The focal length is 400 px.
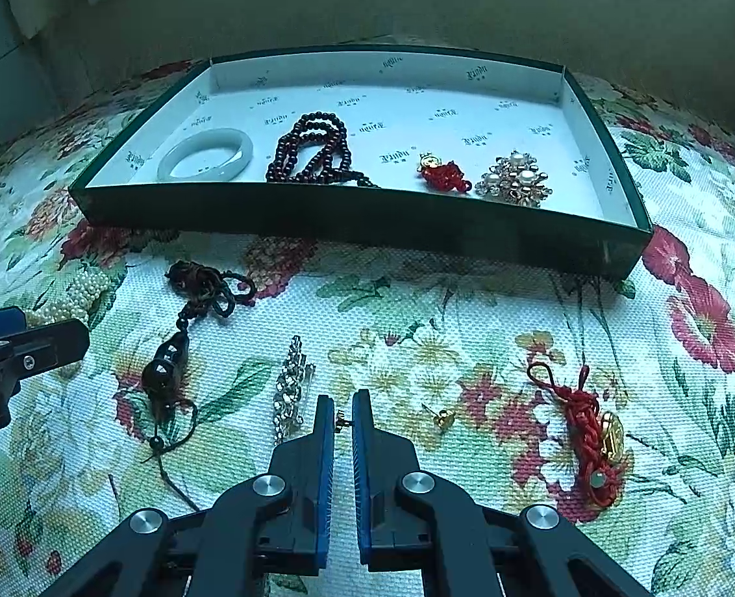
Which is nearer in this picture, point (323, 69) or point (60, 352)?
point (60, 352)

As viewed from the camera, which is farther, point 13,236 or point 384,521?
point 13,236

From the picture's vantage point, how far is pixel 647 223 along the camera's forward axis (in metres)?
0.150

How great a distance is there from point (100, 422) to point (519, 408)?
176 mm

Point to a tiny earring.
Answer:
[341, 423]

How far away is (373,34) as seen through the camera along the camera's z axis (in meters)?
0.471

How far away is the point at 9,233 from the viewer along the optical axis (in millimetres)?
239

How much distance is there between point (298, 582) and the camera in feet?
0.349

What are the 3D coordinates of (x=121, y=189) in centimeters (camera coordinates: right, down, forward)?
(-13.6, -6.2, 18.6)

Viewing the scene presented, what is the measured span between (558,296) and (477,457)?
0.281ft

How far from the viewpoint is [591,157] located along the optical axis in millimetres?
220

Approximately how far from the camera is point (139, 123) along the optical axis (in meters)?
0.250

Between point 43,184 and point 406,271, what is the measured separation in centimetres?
35.8

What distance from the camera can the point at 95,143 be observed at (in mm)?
311

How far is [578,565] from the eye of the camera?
0.165 ft

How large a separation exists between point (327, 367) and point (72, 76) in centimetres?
85.6

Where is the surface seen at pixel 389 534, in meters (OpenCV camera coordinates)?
(0.005, 0.043, 0.064)

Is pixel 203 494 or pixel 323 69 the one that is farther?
pixel 323 69

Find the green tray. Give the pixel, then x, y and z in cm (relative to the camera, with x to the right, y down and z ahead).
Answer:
(359, 217), at (-0.4, -3.7, 17.9)
